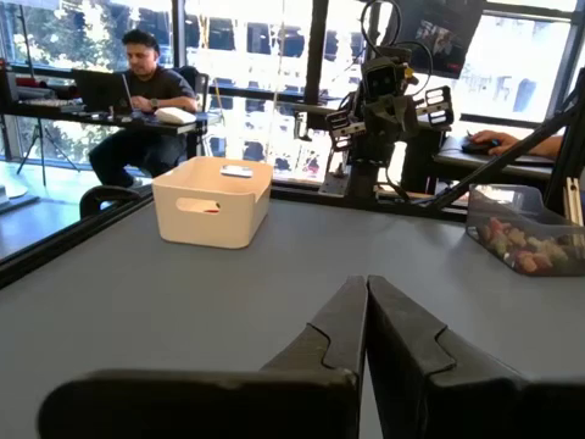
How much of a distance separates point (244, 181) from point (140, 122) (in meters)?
1.51

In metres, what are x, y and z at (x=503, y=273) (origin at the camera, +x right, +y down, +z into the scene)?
(0.300, 0.077, 0.531)

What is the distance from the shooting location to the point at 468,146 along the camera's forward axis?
1.15 meters

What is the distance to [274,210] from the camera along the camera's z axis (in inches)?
28.02

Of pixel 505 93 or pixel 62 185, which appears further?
pixel 62 185

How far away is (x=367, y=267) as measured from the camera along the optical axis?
52.2 cm

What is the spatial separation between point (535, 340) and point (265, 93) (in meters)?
2.88

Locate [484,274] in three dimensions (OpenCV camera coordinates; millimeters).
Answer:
(267, 77, 523)

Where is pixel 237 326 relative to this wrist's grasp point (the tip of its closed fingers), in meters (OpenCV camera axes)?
(-0.074, 0.084, 0.283)

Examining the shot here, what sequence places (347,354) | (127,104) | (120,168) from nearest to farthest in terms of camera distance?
(347,354) < (127,104) < (120,168)

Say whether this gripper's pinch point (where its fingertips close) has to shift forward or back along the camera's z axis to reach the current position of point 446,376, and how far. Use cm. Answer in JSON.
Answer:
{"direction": "back", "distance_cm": 5.4}

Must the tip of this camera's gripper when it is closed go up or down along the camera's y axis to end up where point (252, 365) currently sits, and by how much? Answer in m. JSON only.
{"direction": "down", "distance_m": 0.104}

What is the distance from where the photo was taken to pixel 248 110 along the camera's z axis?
3067 mm

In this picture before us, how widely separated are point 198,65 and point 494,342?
120.75 inches

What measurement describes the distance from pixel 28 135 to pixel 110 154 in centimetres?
134.8

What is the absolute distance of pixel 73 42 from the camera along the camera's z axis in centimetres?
306.4

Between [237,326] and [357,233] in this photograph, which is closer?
[237,326]

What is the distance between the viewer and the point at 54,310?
400 mm

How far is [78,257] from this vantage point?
0.50 meters

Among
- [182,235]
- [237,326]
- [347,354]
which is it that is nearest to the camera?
[347,354]

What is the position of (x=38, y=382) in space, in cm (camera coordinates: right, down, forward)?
(-19.0, 12.3, 31.4)

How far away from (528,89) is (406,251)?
291.1 cm

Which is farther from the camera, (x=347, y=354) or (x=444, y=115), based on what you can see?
(x=444, y=115)

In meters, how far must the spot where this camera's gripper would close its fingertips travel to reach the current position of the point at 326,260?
0.43

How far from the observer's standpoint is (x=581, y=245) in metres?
0.51

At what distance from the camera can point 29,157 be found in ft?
11.91

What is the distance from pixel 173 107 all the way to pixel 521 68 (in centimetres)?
244.4
